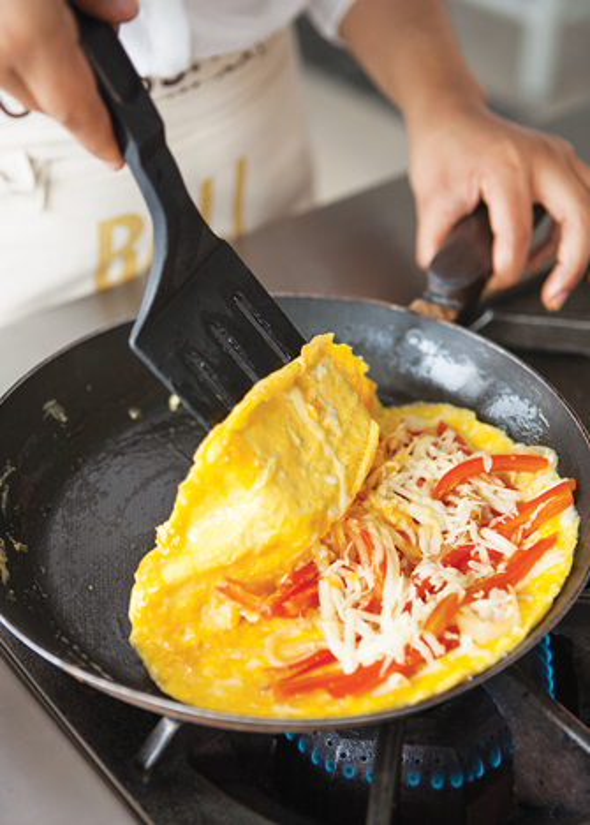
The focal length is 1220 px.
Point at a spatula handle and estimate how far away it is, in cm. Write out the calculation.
Pixel: (147, 161)
Edge pixels: (73, 6), (182, 284)
Size in pixels = √((182 − 73)² + (284 − 6)²) = 299 px
Real size ≈ 12.7 cm
Depth = focal length × real size ÷ size in pixels = 1220 × 12.7 ÷ 299 = 51.8 cm
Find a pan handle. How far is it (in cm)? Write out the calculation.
Pixel: (462, 267)
Edge pixels: (428, 316), (536, 205)
Size in pixels = √((536 − 428)² + (316 − 205)²) = 155 px
Real size ≈ 8.6 cm
Depth = focal length × real size ÷ size in pixels = 1220 × 8.6 ÷ 155 = 67.7 cm
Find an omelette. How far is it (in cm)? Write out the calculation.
Pixel: (347, 550)
Edge pixels: (132, 610), (573, 483)
Size in pixels = √((573 − 132)² + (610 − 483)²) = 459 px
Real size ≈ 20.8 cm
Depth = focal length × real size ÷ size in pixels = 1220 × 20.8 ÷ 459 = 55.3 cm
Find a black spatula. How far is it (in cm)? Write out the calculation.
Pixel: (189, 261)
Edge pixels: (76, 11), (238, 399)
Size in pixels = √((238 − 76)² + (399 − 11)²) = 420 px
Real size ≈ 19.0 cm
Depth = focal length × real size ÷ size in pixels = 1220 × 19.0 ÷ 420 = 55.2 cm
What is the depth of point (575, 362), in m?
0.708
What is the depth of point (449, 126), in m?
0.755
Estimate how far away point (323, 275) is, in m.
0.782
